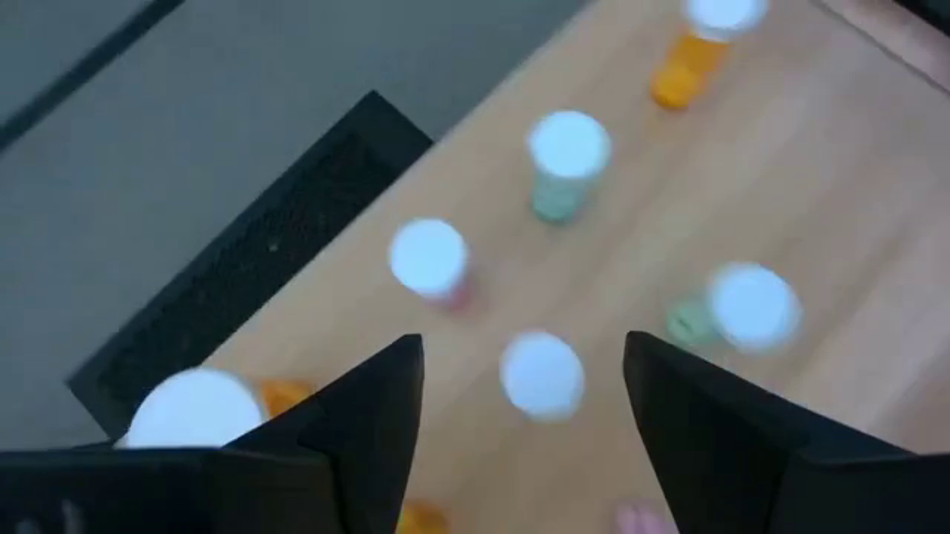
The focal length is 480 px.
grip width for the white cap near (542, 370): 3 centimeters
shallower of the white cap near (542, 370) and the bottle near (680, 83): the white cap
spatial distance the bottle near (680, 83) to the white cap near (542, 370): 16 centimeters
